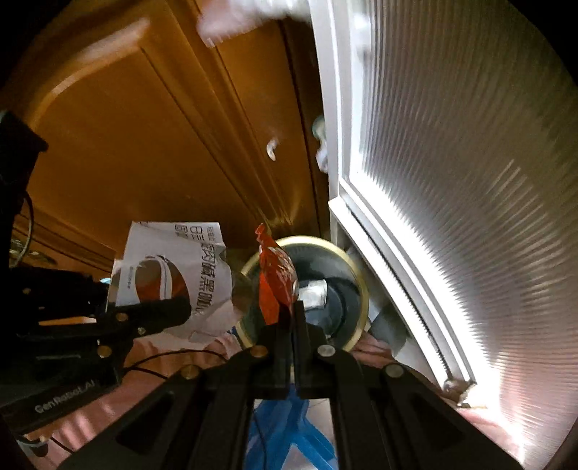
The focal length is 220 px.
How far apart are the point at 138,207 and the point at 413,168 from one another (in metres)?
0.250

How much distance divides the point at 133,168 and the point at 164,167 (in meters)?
0.032

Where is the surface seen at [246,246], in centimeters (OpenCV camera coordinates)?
(-7.6, -0.3, 38.5)

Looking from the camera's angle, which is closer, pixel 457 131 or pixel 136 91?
pixel 457 131

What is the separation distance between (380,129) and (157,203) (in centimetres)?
22.0

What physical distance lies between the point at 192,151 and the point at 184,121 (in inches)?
1.37

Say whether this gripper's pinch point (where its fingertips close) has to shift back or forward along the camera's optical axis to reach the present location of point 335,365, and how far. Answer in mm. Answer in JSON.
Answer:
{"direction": "back", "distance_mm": 60}

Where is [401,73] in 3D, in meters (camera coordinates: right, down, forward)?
(0.057, -0.088, 0.075)

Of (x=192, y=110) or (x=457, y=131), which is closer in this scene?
(x=457, y=131)

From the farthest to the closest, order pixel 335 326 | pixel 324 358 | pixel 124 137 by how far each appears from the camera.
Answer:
pixel 335 326 > pixel 124 137 > pixel 324 358

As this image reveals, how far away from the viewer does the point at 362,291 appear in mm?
354

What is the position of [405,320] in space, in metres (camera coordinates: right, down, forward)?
(0.113, 0.071, 0.188)

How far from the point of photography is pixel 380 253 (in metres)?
0.209

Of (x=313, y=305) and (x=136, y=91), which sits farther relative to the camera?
(x=313, y=305)

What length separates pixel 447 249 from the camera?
0.416 ft

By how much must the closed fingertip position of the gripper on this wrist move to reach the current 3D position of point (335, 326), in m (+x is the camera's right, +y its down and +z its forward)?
(0.116, 0.161, 0.403)

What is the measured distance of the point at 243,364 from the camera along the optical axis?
71mm

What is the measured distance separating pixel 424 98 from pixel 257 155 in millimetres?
180

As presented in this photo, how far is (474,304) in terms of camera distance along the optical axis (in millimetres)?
115

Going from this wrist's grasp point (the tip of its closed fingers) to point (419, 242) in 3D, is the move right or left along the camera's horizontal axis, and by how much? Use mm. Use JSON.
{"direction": "right", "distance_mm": 103}

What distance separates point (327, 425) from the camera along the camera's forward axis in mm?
457

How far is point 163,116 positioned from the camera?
0.133m

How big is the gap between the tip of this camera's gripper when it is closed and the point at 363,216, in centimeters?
12.1

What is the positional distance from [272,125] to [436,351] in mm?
275

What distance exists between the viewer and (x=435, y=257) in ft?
0.472

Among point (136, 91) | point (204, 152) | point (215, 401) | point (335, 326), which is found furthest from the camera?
point (335, 326)

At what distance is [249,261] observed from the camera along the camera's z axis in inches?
16.00
